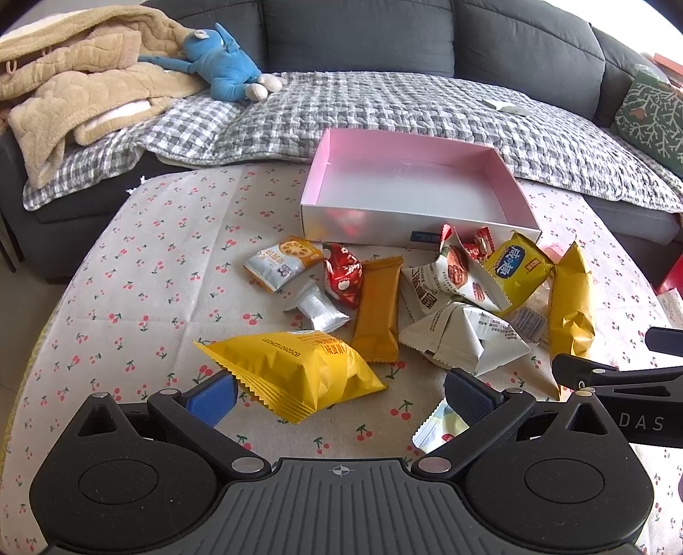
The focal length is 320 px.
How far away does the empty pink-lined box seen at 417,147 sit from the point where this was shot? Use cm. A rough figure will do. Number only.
41

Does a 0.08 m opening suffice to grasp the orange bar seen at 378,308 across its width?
yep

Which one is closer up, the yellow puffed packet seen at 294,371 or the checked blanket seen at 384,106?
yellow puffed packet

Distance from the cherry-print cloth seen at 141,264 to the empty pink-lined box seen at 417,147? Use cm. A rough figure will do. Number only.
39

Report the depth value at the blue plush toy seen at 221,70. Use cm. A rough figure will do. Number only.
57

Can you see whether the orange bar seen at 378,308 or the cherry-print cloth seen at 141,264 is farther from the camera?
cherry-print cloth

